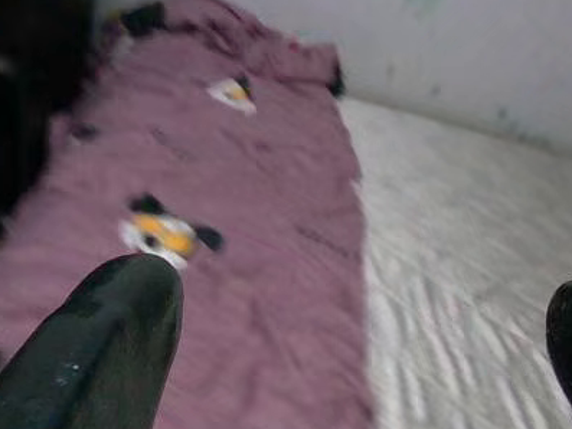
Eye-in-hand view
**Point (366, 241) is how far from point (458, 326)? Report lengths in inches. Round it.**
8

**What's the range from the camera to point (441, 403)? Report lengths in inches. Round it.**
24

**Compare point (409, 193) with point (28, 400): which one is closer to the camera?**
point (28, 400)

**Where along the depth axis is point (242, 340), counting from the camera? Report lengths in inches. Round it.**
23

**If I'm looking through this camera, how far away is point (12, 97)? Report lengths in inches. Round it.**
41

